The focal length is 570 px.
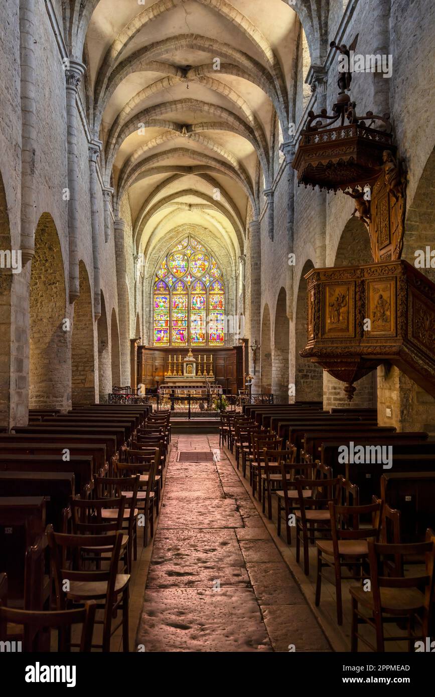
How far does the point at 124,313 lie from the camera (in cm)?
2559

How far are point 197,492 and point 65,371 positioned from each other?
4.93 m

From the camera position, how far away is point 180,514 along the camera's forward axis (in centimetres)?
734

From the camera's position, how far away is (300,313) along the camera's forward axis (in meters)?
16.1

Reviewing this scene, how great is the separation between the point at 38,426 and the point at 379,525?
6.08 m

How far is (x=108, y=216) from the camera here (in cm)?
2011

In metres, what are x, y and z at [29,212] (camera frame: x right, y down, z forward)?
(-2.85, -2.06, 8.58)

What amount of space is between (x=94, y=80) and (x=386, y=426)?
13.5 meters

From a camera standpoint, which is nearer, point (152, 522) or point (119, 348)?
point (152, 522)

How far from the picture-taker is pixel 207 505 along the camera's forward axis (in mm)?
7859

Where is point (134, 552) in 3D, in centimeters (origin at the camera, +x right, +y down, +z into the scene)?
(-80, 197, 546)

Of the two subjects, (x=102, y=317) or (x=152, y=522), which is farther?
(x=102, y=317)

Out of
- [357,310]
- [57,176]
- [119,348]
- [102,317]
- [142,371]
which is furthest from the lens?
[142,371]

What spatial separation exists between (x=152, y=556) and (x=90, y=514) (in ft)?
2.91

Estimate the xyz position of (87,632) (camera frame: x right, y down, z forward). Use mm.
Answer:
(-484, 1056, 2104)

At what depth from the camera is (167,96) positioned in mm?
21031

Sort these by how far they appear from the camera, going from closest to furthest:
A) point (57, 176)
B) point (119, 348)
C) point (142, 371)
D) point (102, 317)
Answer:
point (57, 176), point (102, 317), point (119, 348), point (142, 371)

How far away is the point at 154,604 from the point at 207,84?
62.7 ft

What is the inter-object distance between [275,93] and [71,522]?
632 inches

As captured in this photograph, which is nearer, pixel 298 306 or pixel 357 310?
pixel 357 310

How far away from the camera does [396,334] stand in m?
7.13

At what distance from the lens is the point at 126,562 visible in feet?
15.8

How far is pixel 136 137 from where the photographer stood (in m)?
23.5
